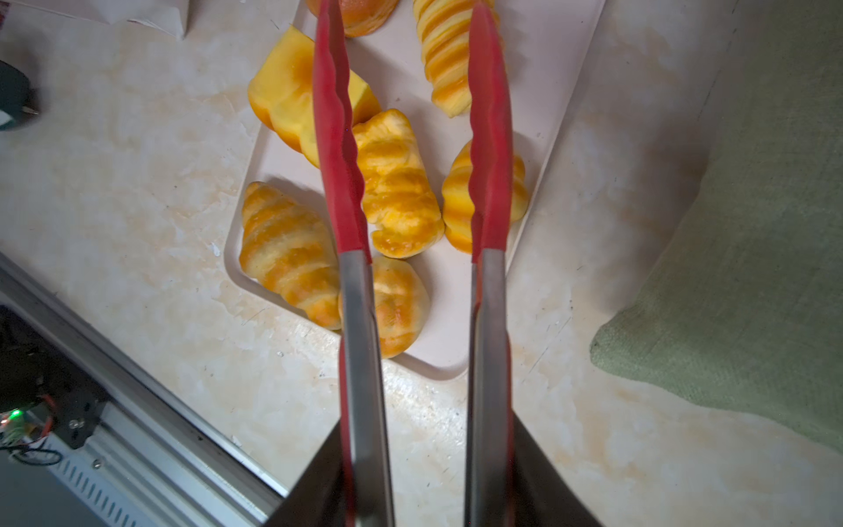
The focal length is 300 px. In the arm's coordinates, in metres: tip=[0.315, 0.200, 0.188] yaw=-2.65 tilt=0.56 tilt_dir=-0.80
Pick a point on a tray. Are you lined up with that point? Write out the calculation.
Tray: pixel (545, 28)
Going straight down, the gripper lands at: (426, 427)
Offset right in the image ≈ 0.078 m
Offset up in the image ≈ 0.251 m
Image right, in the arm's axes = (cos(yaw), sin(yaw)) = (cos(-2.65), sin(-2.65)) = (-0.882, -0.472)
Image up, in the arm's axes = (-sin(yaw), cos(yaw)) = (0.472, -0.882)
Move = offset right · image right + offset up · image up = 0.078 · (-0.882, -0.472) + 0.251 · (0.472, -0.882) = (0.050, -0.258) m
Goal = tip + move = (0.315, 0.200) + (0.050, -0.258) = (0.365, -0.058) m
Length of the move = √(0.050² + (-0.258)²) = 0.263 m
Lined up (within 0.02 m)? 0.263 ≥ 0.02, so no
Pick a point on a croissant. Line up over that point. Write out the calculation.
Croissant: pixel (288, 257)
Going straight down, the gripper lands at: (426, 427)
Offset right in the image ≈ -0.141 m
Offset up in the image ≈ 0.063 m
Image right, in the arm's axes = (cos(yaw), sin(yaw)) = (cos(-2.65), sin(-2.65)) = (-0.882, -0.472)
Image up, in the arm's axes = (-sin(yaw), cos(yaw)) = (0.472, -0.882)
Move = offset right · image right + offset up · image up = -0.141 · (-0.882, -0.472) + 0.063 · (0.472, -0.882) = (0.154, 0.011) m
Goal = tip + move = (0.315, 0.200) + (0.154, 0.011) = (0.469, 0.211) m
Length of the move = √(0.154² + 0.011²) = 0.154 m
Lined up to begin with (within 0.02 m)? 0.154 ≥ 0.02, so no
